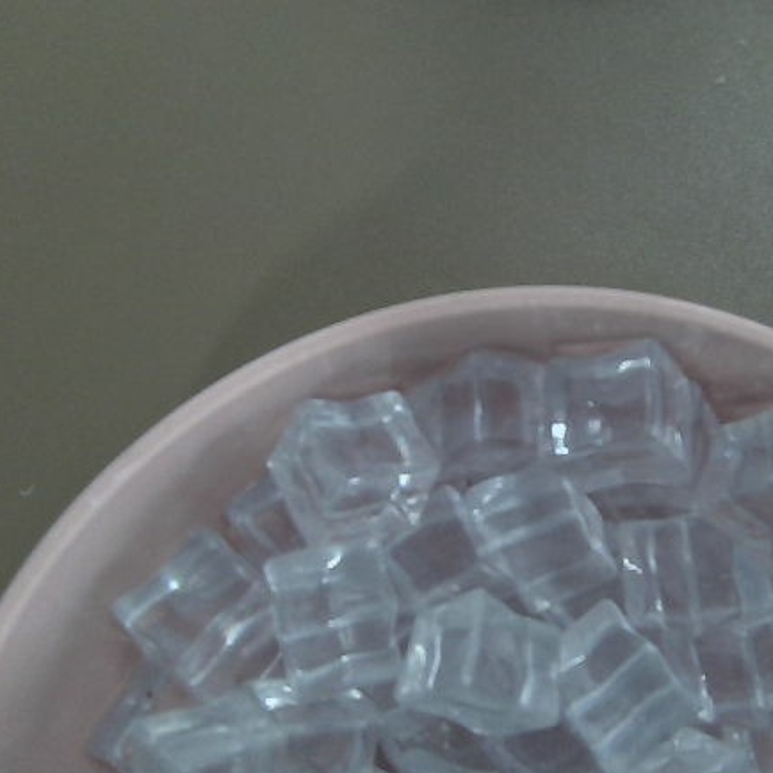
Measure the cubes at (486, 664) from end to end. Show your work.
Physical size ≈ 3.1 cm
Opposite edges: (412, 636), (557, 691)
Size in pixels = √((557 − 412)² + (691 − 636)²) = 155 px
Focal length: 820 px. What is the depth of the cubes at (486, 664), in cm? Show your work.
Distance = focal length × physical size / size in pixels = 820 × 3.1 / 155 = 16.4 cm
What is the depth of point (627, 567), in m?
0.17
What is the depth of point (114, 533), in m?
0.15
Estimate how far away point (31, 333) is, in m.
0.23
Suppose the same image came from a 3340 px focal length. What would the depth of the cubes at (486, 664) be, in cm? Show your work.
Distance = focal length × physical size / size in pixels = 3340 × 3.1 / 155 = 66.8 cm
